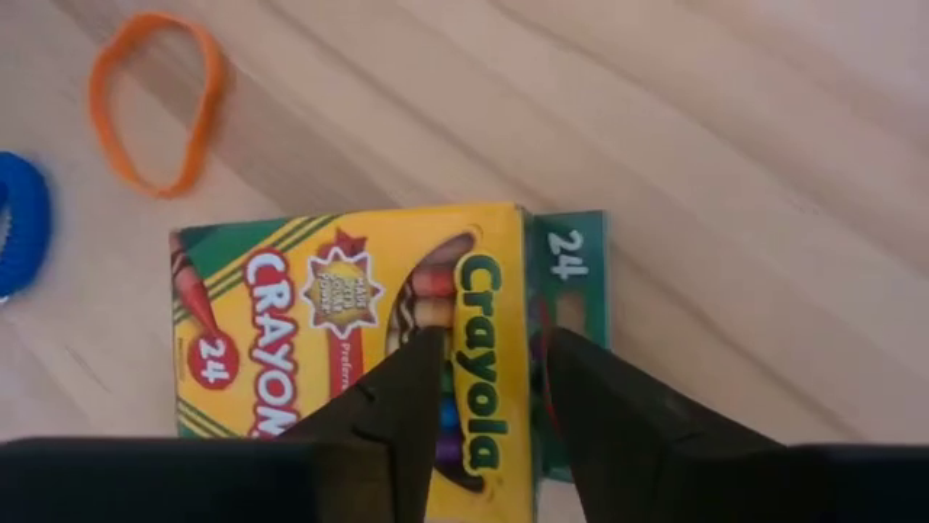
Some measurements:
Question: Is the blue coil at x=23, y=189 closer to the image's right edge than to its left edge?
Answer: no

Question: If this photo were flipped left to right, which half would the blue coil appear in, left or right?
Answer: right

